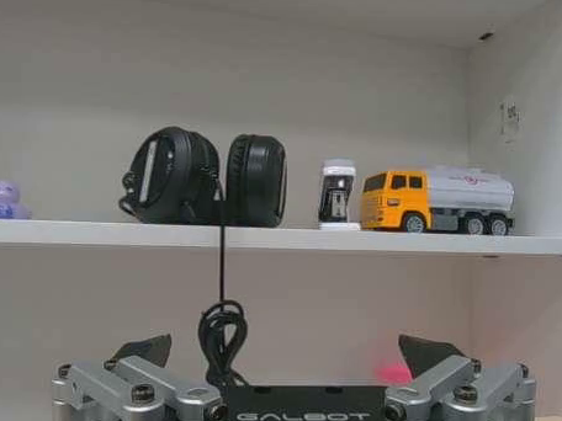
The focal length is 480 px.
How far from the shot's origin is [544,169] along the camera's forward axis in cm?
65.8

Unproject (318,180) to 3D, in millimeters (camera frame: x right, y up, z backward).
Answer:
(54, 44, -715)

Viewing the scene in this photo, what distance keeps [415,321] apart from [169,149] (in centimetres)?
48.6

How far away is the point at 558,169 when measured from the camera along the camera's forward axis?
635mm

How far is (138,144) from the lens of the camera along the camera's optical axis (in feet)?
2.093

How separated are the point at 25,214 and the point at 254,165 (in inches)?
8.88

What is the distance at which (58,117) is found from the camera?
608mm

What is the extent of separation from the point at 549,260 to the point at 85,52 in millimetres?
665

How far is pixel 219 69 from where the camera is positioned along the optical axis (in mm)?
682

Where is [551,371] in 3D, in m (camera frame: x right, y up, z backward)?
(0.350, -0.209, -0.628)

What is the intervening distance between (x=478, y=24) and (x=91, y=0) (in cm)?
54.9

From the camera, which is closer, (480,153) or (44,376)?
(44,376)

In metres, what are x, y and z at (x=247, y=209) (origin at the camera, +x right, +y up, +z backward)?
(-0.033, 0.001, -0.456)

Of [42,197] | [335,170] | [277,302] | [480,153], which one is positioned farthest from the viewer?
[480,153]

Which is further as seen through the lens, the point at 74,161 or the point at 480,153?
the point at 480,153

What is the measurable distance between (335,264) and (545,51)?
1.326ft

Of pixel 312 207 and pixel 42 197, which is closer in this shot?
pixel 42 197

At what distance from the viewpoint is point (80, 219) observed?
0.606 m

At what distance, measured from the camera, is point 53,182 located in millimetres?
599

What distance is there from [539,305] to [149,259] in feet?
1.714

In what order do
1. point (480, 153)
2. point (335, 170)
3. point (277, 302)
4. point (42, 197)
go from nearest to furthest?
1. point (335, 170)
2. point (42, 197)
3. point (277, 302)
4. point (480, 153)

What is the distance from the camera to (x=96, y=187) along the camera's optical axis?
24.21 inches

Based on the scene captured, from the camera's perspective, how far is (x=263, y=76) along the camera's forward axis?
0.701m
